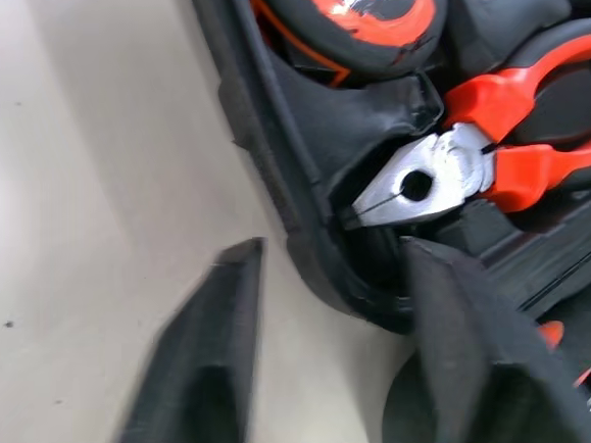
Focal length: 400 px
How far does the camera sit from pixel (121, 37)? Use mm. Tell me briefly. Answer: 104 mm.
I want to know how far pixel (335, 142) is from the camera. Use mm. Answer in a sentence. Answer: I'd say 103 mm.
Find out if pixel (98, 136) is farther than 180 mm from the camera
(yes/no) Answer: no
